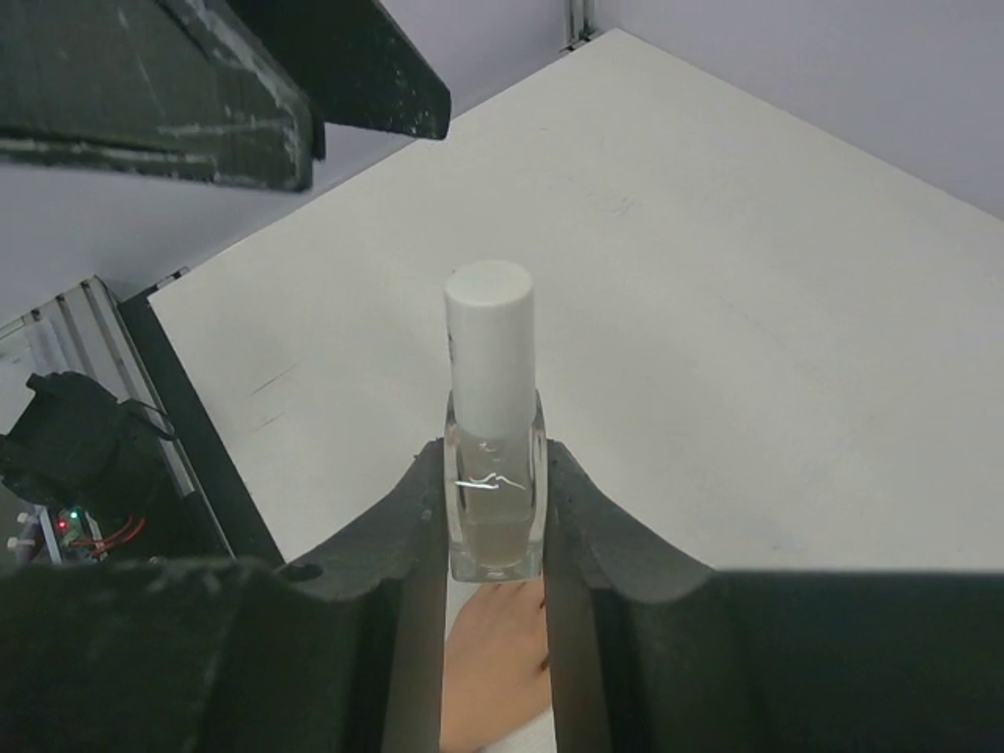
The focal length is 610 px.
1. Estimate the white cylindrical cap located at column 490, row 294's real width, not how big it looks in the image.
~1.5 cm
2. Estimate the small bottle located at column 496, row 443's real width, not how big it looks in the image.
~2.0 cm
3. What distance separates the white cylindrical cap located at column 490, row 294 from the camera?
~10.4 cm
4. How long would the white cylindrical cap located at column 490, row 294 be if I held it up to a ruler?
~3.3 cm
5. Depth reading at the small bottle located at column 496, row 443?
~11.9 cm
